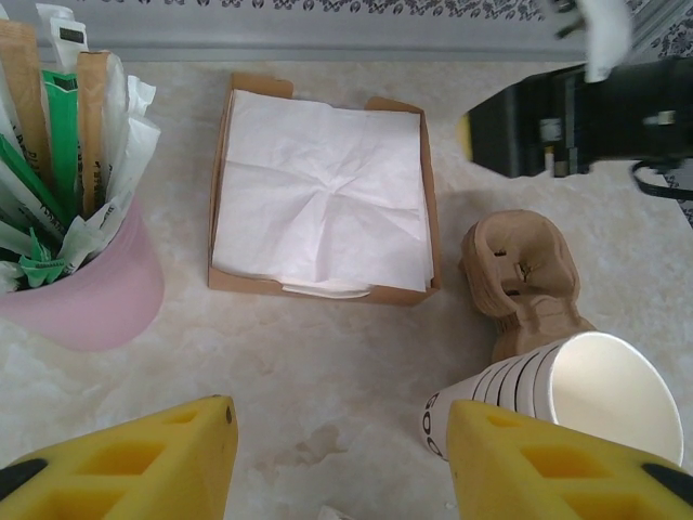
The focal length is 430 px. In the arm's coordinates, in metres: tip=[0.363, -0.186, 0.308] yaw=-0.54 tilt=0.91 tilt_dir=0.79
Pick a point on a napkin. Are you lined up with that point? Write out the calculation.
Napkin: at (323, 200)
Where the gripper would land if it went straight down: (237, 442)
Offset right in the picture ≈ 0.053 m
Offset up in the picture ≈ 0.210 m
Picture right, in the arm's axes = (cos(yaw), sin(yaw)) = (cos(-0.54), sin(-0.54)) = (0.858, -0.514)
Picture up, in the arm's axes = (-sin(yaw), cos(yaw)) = (0.514, 0.858)
Move = offset right × picture right + offset up × picture up = 0.053 × (0.858, -0.514) + 0.210 × (0.514, 0.858) = (0.153, 0.153) m
New position = tip + move = (0.363, -0.186) + (0.153, 0.153) = (0.516, -0.033) m
Distance to move = √(0.153² + 0.153²) = 0.216 m
Lined up (within 0.02 m)? 0.216 ≥ 0.02, so no
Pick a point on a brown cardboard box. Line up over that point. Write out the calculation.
Brown cardboard box: at (265, 86)
Where the gripper would land if it went straight down: (237, 442)
Offset right in the picture ≈ -0.011 m (measured in the arm's xy plane; from this camera angle, the point appears right of the landing spot)
Offset up in the picture ≈ 0.334 m
Picture right, in the arm's axes = (cos(yaw), sin(yaw)) = (cos(-0.54), sin(-0.54)) = (0.858, -0.514)
Picture up, in the arm's axes = (-sin(yaw), cos(yaw)) = (0.514, 0.858)
Move = offset right × picture right + offset up × picture up = -0.011 × (0.858, -0.514) + 0.334 × (0.514, 0.858) = (0.162, 0.292) m
New position = tip + move = (0.363, -0.186) + (0.162, 0.292) = (0.525, 0.106) m
Distance to move = √(0.162² + 0.292²) = 0.334 m
Already lined up (within 0.02 m)? 0.334 ≥ 0.02, so no
